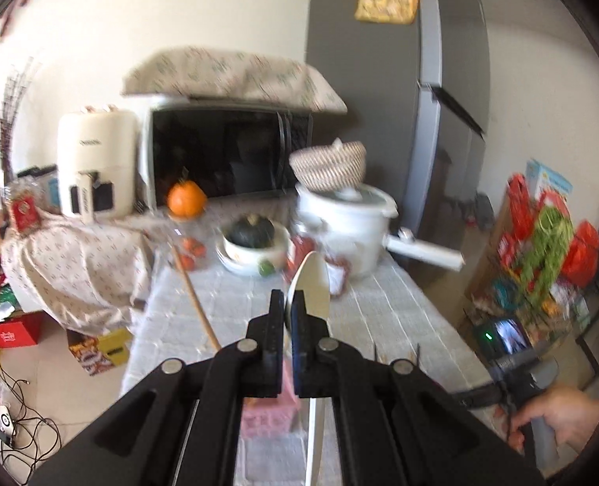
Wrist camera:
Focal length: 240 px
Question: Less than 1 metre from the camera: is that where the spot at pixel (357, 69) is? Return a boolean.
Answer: True

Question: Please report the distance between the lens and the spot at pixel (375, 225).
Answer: 0.487 metres.

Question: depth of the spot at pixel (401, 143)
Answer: 0.616 metres.

